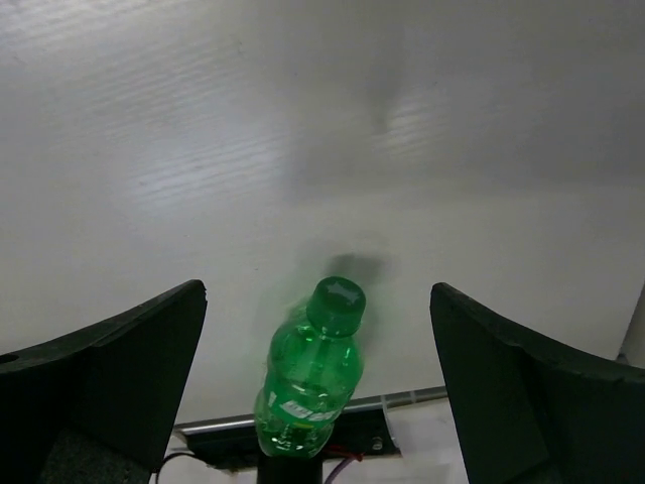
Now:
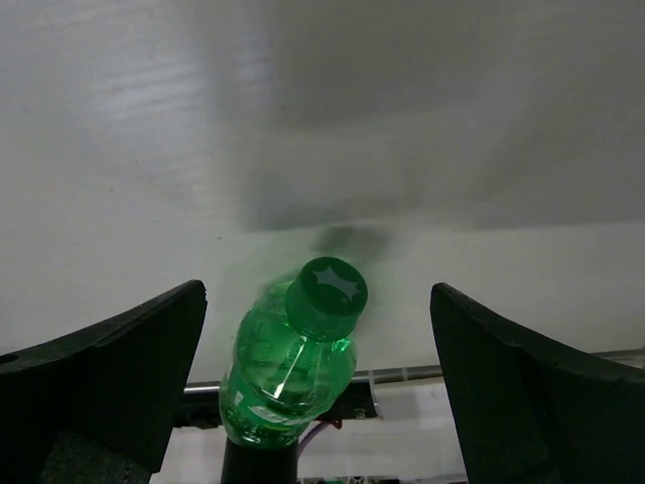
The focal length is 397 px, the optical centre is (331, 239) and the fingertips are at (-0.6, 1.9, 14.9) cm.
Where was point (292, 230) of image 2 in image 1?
[308, 260]
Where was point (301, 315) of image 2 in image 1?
[319, 318]
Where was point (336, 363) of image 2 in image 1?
[348, 361]
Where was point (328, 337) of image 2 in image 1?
[339, 333]
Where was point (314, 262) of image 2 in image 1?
[326, 280]
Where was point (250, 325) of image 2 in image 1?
[280, 337]
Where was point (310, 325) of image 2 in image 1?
[326, 324]
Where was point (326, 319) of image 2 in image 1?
[336, 317]
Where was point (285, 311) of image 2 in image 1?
[307, 322]
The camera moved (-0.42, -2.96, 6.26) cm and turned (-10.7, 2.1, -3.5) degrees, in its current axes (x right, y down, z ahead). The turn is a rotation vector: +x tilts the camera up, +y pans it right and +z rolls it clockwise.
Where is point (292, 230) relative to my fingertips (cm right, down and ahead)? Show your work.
In image 1: (308, 260)
Lens distortion: small
With the camera's turn undone = (308, 260) rotated by (10.7, -2.1, 3.5) degrees = (294, 184)
Parallax in y = 184 - 230 = -46 px
Pixels from centre = 184 - 239 = -55 px
Depth = (focal length * move down - pixels from centre * move ahead) / parallax = (397 * (-2.96) - (-55) * 6.26) / (-46) = (-1175.12 - (-344.3)) / (-46) = -830.82 / (-46) = 18.1 cm
Right of the camera = (x - centre x) * depth / focal length = (292 - 331) * 18.1 / 397 = -1.8 cm
Down from the camera = (y - centre y) * depth / focal length = (230 - 239) * 18.1 / 397 = -0.4 cm
From the fingertips = (right, down, depth) - fingertips = (-1.8, -0.4, 18.1) - (-0.6, 1.9, 14.9) = (-1.2, -2.3, 3.2) cm
Is that point where the fingertips would close? no
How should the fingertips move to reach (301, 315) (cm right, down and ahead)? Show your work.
In image 1: (319, 318)
Lens distortion: small
With the camera's turn undone = (319, 318) rotated by (10.7, -2.1, 3.5) degrees = (302, 242)
Parallax in y = 242 - 315 = -73 px
Pixels from centre = 242 - 239 = 3 px
Depth = (focal length * move down - pixels from centre * move ahead) / parallax = (397 * (-2.96) - 3 * 6.26) / (-73) = (-1175.12 - 18.78) / (-73) = -1193.9 / (-73) = 16.4 cm
Right of the camera = (x - centre x) * depth / focal length = (301 - 331) * 16.4 / 397 = -1.2 cm
Down from the camera = (y - centre y) * depth / focal length = (315 - 239) * 16.4 / 397 = 3.1 cm
From the fingertips = (right, down, depth) - fingertips = (-1.2, 3.1, 16.4) - (-0.6, 1.9, 14.9) = (-0.6, 1.2, 1.5) cm
Is that point where the fingertips would close? no
